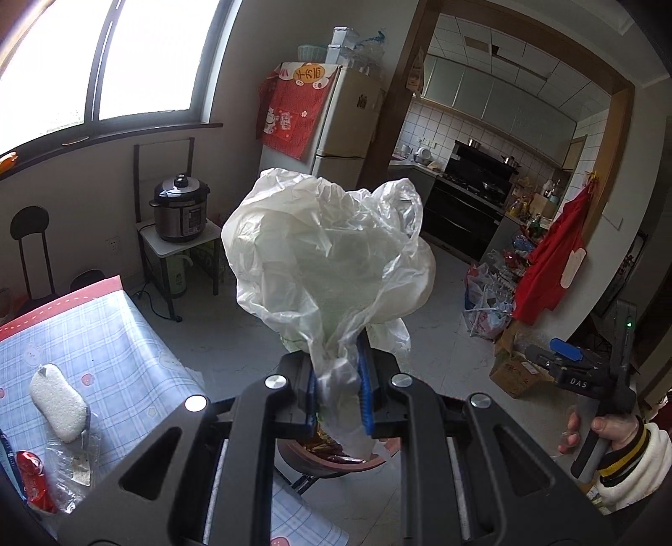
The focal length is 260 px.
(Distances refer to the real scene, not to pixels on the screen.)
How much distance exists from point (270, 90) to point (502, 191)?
2.76 metres

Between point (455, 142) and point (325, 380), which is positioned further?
point (455, 142)

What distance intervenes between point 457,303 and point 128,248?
2.50 m

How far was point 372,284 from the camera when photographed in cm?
10.3

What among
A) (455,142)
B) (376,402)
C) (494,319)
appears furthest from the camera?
(455,142)

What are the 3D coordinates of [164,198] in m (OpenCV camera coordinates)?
(-0.737, -0.304, 0.903)

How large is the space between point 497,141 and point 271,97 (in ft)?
9.31

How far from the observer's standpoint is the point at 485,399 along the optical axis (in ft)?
0.20

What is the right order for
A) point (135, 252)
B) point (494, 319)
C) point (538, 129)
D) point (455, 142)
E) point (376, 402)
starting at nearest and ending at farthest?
point (376, 402) < point (135, 252) < point (494, 319) < point (538, 129) < point (455, 142)

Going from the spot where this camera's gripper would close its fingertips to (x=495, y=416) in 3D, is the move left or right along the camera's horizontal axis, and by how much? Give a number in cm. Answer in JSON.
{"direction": "right", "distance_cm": 4.5}

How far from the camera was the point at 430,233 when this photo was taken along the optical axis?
3035 millimetres

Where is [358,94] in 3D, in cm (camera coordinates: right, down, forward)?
(11.9, -93.3, 115.0)

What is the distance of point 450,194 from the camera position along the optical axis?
2.71 m

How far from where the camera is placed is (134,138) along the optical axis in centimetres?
84.4

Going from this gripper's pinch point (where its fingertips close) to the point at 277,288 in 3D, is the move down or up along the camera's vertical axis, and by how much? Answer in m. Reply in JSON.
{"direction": "up", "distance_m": 0.027}

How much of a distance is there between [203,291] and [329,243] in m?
1.56

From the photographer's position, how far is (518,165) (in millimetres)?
2441

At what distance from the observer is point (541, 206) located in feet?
6.75

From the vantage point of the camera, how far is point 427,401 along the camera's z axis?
0.212 ft

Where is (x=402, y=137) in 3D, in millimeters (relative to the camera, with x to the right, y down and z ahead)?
(931, -1851, 3235)

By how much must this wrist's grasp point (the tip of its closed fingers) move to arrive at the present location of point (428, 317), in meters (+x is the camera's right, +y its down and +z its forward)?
(0.685, 0.327, 1.698)

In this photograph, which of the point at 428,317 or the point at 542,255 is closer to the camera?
the point at 542,255

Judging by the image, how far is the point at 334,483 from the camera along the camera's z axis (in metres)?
0.77

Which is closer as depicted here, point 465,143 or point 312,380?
point 312,380

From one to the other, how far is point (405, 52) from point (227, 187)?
4.895 feet

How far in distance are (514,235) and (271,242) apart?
305.7 centimetres

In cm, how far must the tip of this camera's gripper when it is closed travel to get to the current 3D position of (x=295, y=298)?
4.3
